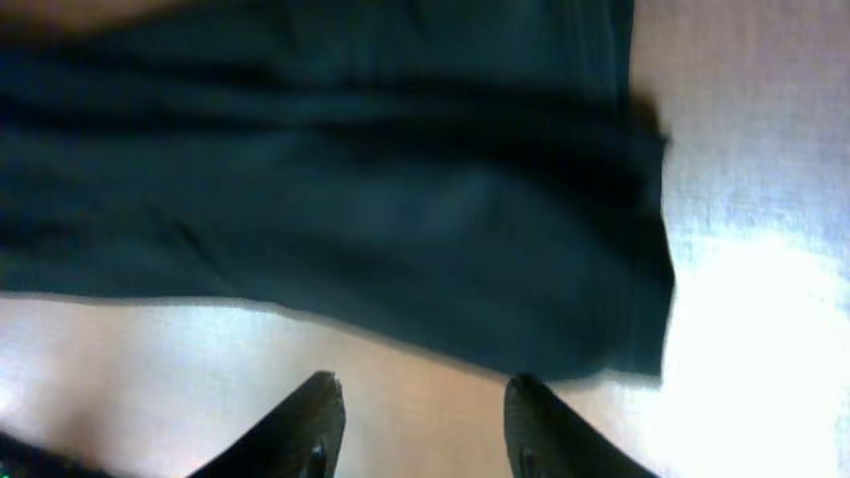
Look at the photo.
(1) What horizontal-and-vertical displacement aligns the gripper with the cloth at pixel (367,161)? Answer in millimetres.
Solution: Left 20 mm / up 32 mm
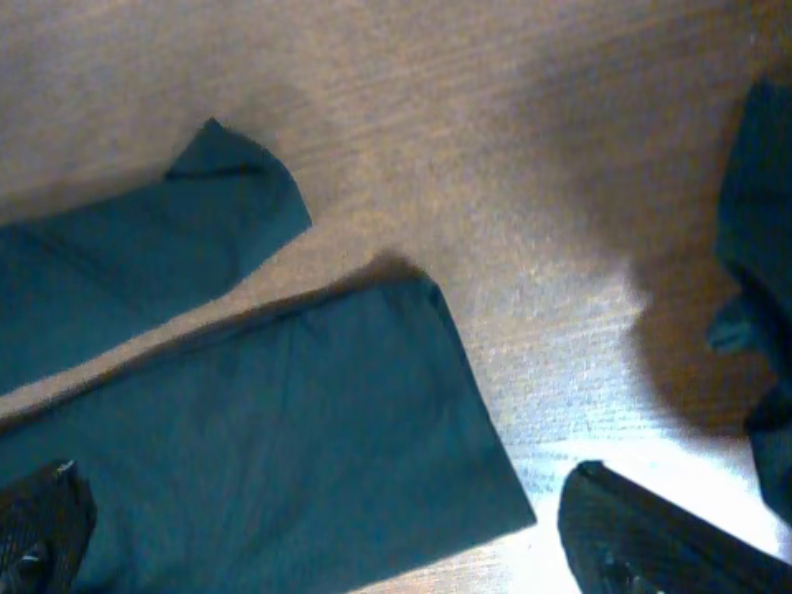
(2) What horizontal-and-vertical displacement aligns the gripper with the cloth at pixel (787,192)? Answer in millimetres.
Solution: Right 158 mm / up 28 mm
